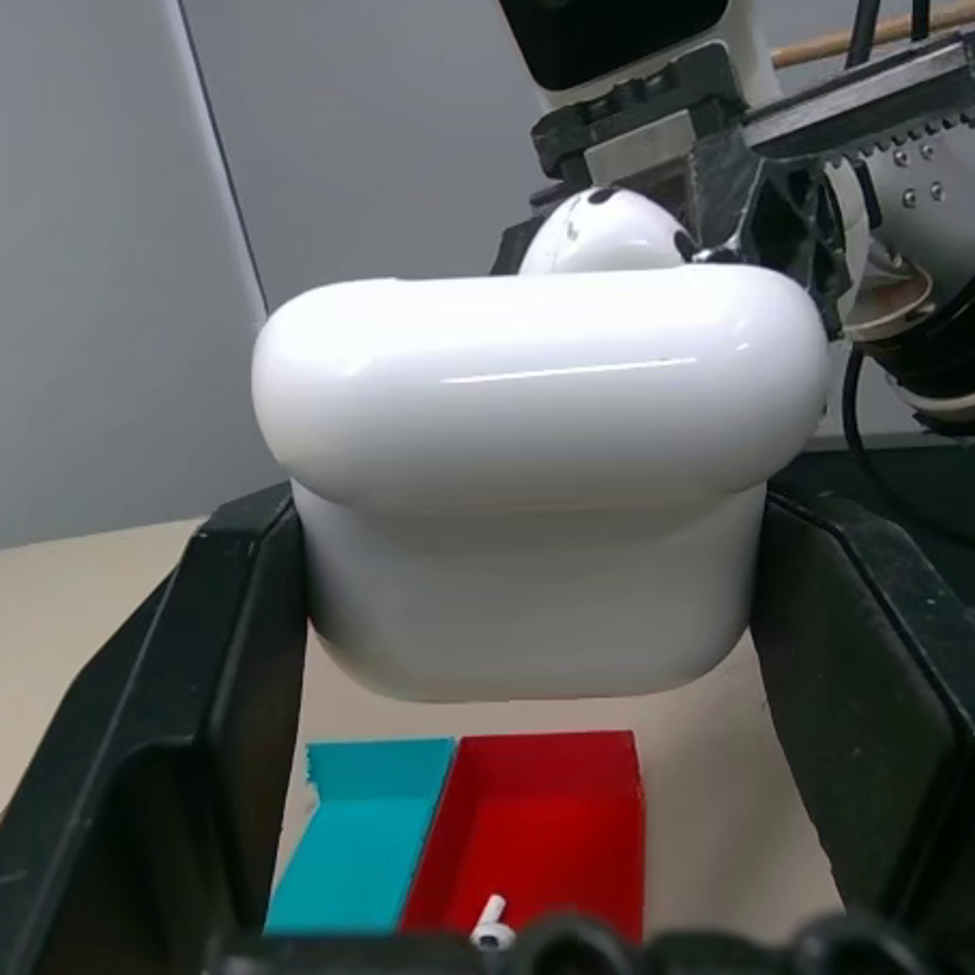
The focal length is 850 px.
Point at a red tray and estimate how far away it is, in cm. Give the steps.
Location: (537, 825)
Edges: (433, 827), (643, 838)
Size in pixels = √((643 - 433)² + (838 - 827)²) = 210 px
Physical size ≈ 7.8 cm
Distance = focal length × physical size / size in pixels = 850 × 7.8 / 210 = 31.6 cm
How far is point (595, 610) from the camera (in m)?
0.09
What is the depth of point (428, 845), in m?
0.30
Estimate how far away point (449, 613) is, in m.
0.09
